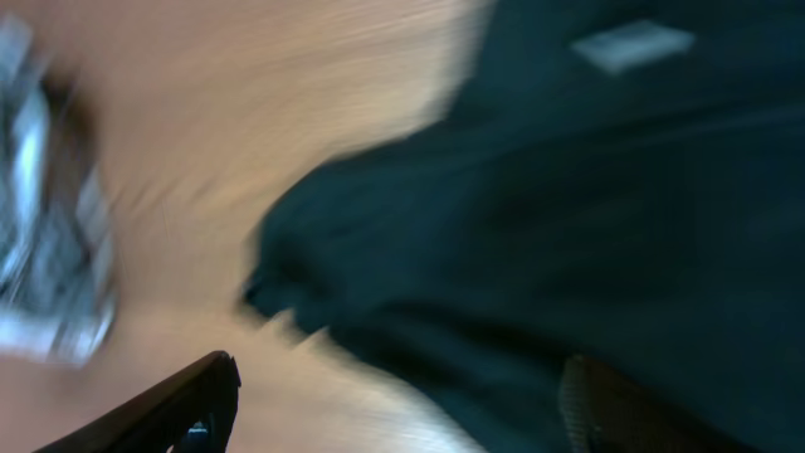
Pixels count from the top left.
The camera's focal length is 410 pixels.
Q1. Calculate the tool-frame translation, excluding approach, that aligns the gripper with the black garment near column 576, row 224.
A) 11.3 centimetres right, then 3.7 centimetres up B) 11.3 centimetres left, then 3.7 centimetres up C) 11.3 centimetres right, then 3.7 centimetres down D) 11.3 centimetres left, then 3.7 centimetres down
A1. C

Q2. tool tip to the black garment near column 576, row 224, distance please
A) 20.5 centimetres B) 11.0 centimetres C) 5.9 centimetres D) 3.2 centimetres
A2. A

